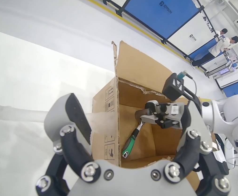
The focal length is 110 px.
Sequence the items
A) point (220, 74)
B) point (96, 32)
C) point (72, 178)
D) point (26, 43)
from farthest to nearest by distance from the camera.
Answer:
point (220, 74), point (96, 32), point (26, 43), point (72, 178)

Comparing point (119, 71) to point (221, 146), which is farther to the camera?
point (221, 146)

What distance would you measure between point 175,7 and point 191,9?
394mm

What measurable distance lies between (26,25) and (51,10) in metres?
0.40

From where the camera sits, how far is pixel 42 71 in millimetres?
373

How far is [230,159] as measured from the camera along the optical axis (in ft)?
4.86

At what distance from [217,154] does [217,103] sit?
2.04 m

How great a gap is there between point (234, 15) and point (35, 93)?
754.7 cm

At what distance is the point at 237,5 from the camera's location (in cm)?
380.5

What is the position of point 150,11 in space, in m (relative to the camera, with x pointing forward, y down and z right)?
(2.117, -1.754, 0.627)

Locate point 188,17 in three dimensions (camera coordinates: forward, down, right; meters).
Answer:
(2.260, -1.835, 1.532)

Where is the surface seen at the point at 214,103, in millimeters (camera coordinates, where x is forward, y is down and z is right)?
(229, 13, 218)

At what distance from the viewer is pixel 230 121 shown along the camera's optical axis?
0.664 feet

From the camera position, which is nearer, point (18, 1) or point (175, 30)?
point (18, 1)

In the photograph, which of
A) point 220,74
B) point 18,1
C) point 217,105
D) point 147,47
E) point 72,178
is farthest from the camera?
point 220,74

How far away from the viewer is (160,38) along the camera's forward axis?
9.395 feet

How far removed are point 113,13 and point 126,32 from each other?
1.359 feet

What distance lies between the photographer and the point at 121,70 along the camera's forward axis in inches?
13.04

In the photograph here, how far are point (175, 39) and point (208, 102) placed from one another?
3.35 meters

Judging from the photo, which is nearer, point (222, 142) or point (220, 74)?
point (222, 142)

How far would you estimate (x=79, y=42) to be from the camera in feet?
4.36

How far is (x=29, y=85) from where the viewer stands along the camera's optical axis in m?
0.34

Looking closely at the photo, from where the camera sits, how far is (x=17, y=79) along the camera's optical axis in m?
0.33
